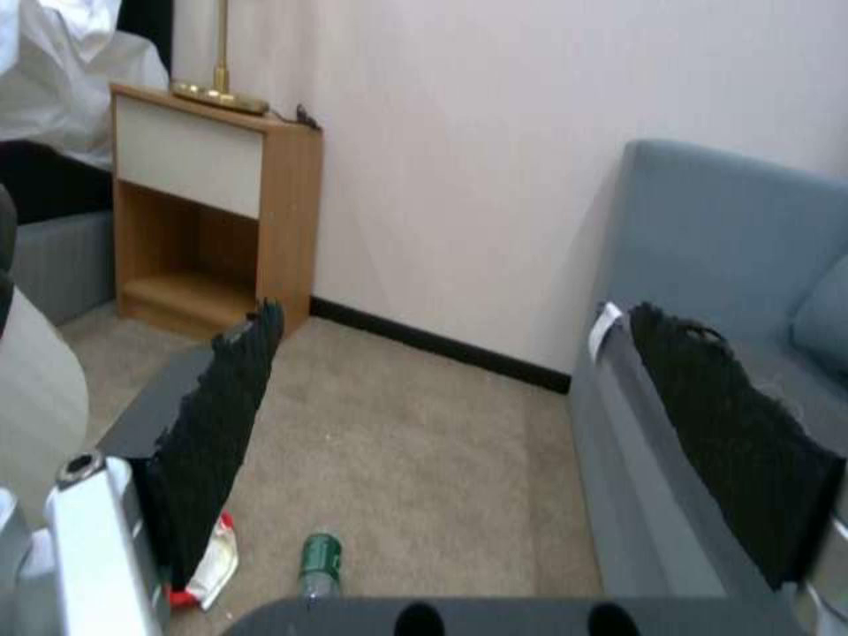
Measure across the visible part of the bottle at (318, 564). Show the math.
True size: about 5.4 cm
Edge pixels: (299, 564), (340, 566)
Apparent size = sqrt((340 - 299)^2 + (566 - 564)^2) = 41 px
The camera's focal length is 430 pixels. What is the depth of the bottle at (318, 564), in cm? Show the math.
Distance = focal length * true size / apparent size = 430 * 5.4 / 41 = 56.6 cm
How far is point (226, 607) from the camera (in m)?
0.572
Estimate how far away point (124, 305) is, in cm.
109.9
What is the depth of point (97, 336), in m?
1.015
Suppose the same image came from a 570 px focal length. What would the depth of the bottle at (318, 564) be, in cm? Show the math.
Distance = focal length * true size / apparent size = 570 * 5.4 / 41 = 75.1 cm
